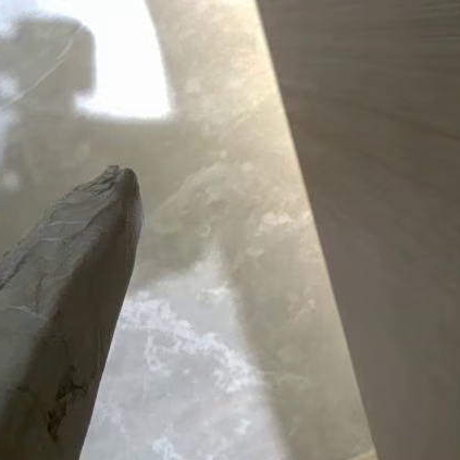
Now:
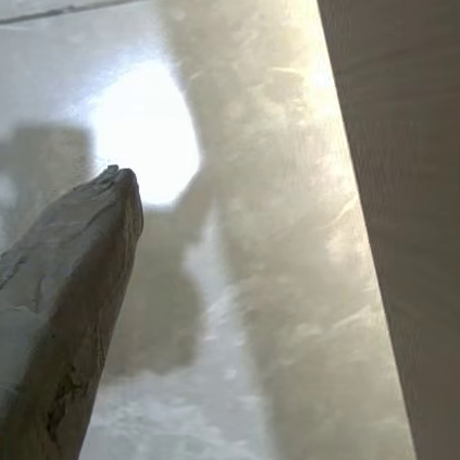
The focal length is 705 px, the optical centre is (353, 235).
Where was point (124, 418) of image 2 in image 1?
hidden
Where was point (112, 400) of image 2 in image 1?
hidden
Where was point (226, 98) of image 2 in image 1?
out of view
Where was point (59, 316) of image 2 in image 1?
on the gripper
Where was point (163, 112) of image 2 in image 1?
out of view
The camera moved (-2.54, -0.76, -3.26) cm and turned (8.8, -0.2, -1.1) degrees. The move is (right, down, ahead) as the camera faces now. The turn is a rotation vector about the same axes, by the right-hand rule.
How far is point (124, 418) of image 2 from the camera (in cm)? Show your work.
Match in image 1: hidden, so can't triangulate
Estimated depth ≈ 61.8 cm
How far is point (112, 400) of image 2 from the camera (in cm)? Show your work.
Match in image 1: hidden, so can't triangulate
Estimated depth ≈ 61.5 cm
